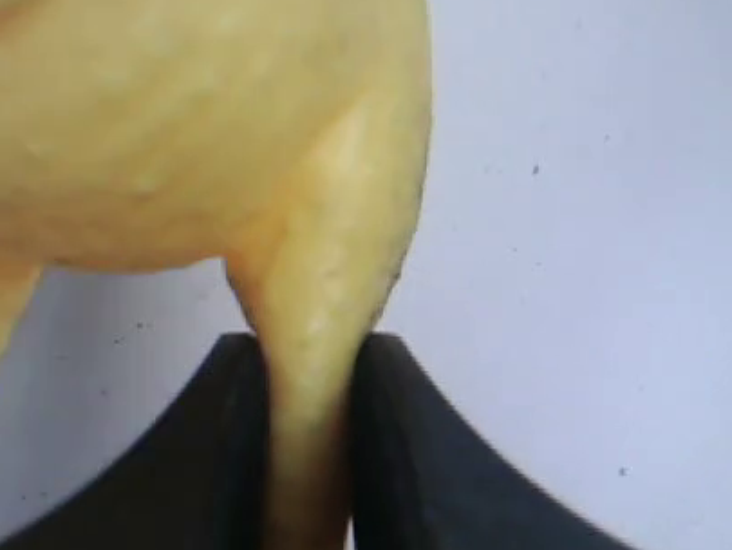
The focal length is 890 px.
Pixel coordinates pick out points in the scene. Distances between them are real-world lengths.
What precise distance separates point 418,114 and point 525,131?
0.412 ft

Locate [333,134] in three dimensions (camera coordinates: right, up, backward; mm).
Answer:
(-4, 16, -103)

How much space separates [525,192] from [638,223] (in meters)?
0.03

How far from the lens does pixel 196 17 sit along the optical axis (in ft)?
0.27

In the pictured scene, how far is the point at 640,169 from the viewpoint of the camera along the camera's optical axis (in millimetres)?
231

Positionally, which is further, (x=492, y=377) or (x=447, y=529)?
(x=492, y=377)

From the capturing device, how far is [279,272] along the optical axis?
10.6cm

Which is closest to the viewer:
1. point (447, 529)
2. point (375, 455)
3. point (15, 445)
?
point (447, 529)

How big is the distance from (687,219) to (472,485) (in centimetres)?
16.8

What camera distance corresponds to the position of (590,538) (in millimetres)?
73

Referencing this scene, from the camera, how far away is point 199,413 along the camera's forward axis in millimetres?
92

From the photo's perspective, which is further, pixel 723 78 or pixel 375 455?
pixel 723 78

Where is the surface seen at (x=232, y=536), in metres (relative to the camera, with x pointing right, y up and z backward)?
(-0.012, -0.023, -0.079)

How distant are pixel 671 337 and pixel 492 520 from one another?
16.4cm

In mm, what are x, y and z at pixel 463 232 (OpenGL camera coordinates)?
(25, 11, -228)

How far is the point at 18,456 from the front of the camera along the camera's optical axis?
0.712 ft

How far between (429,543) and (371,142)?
0.166 feet

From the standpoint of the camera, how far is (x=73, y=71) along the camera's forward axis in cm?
7.9

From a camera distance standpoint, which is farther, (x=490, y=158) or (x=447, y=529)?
(x=490, y=158)

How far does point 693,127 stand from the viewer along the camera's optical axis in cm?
23.3

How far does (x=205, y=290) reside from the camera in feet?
0.73

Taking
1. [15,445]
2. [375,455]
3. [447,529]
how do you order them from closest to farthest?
1. [447,529]
2. [375,455]
3. [15,445]

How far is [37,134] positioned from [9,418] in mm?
156
